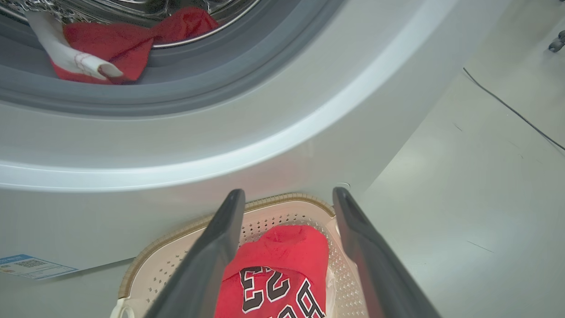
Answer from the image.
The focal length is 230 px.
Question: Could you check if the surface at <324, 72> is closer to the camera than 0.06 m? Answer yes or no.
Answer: No

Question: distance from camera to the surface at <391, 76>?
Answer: 14.8 cm

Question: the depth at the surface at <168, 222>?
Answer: 22.3 cm

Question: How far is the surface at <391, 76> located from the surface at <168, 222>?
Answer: 23.3 cm

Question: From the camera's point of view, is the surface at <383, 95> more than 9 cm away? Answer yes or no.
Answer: Yes

